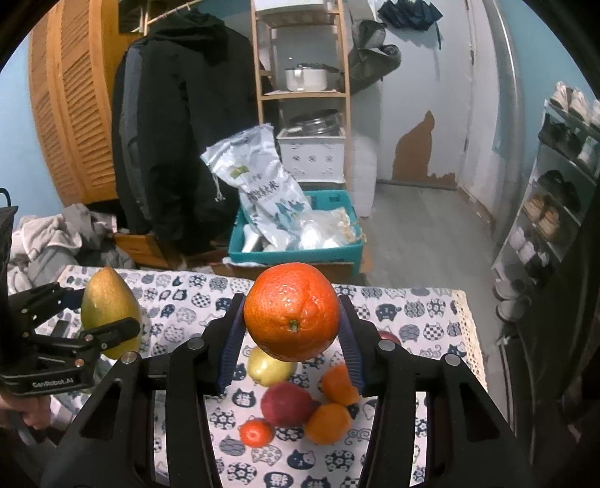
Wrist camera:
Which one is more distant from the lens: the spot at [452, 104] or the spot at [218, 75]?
The spot at [452, 104].

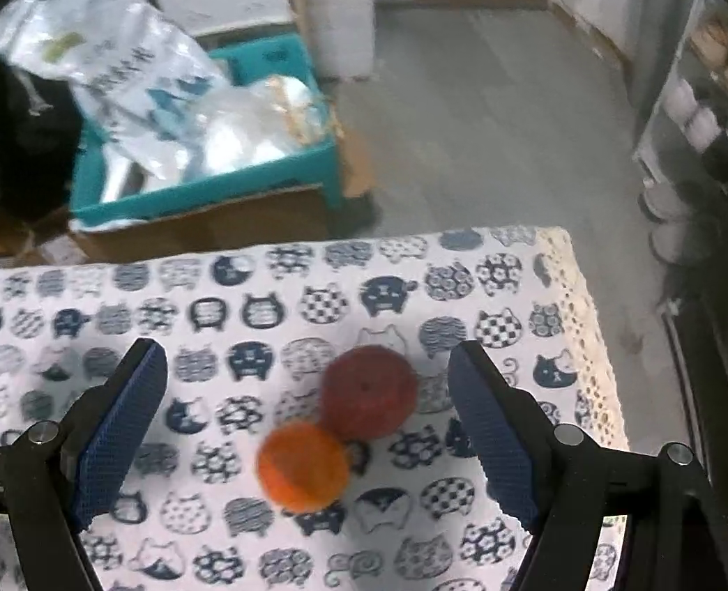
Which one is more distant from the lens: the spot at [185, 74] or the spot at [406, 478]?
The spot at [185, 74].

